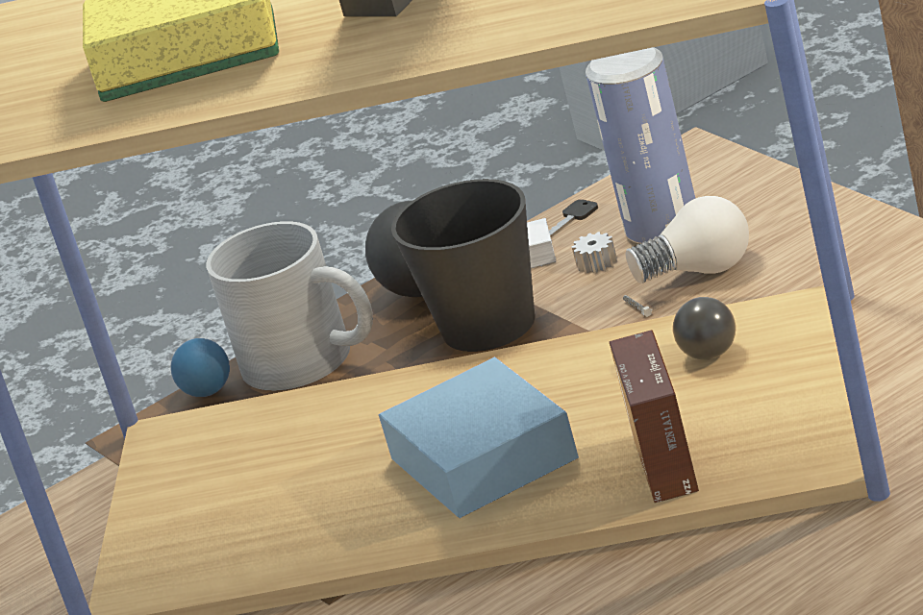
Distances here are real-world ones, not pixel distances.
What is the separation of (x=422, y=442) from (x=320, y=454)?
10.8 cm

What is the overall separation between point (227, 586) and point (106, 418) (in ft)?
6.869

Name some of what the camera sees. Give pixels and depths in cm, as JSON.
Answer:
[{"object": "can", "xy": [640, 140], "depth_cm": 204.1}, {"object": "mug", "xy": [284, 306], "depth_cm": 200.9}]

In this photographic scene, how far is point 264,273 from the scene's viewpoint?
2078 mm

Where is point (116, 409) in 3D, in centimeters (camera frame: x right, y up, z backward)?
(-22.9, -6.8, -201.7)

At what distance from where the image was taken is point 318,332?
2029mm

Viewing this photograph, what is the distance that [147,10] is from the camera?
5.625 ft

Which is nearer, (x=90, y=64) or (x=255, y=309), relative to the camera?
(x=90, y=64)

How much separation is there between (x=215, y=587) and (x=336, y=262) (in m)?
2.292

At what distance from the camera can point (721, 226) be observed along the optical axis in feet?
6.578

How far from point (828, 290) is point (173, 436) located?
505mm

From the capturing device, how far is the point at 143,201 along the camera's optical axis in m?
4.418

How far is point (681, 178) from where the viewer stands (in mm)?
2067

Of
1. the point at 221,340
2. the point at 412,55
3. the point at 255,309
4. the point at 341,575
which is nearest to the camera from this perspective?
the point at 412,55

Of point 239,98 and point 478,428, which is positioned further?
point 478,428

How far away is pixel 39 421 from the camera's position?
393.5cm

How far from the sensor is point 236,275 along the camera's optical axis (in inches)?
81.36

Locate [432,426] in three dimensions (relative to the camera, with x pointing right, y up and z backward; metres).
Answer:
(-0.018, -0.073, -1.863)
